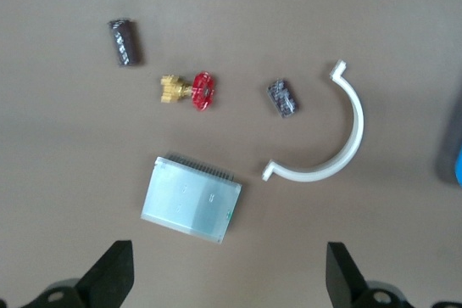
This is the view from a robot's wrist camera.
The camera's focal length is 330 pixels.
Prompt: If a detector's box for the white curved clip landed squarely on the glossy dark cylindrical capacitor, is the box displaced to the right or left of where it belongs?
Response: left

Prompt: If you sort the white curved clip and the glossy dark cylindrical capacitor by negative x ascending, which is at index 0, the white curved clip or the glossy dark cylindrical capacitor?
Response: the white curved clip

